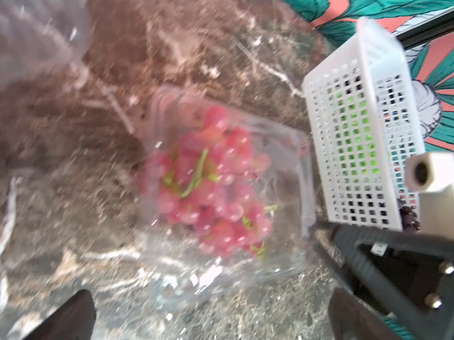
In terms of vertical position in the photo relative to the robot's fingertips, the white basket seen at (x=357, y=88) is further up.
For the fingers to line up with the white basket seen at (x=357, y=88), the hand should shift 0.20m to the right.
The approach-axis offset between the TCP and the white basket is 0.26m.
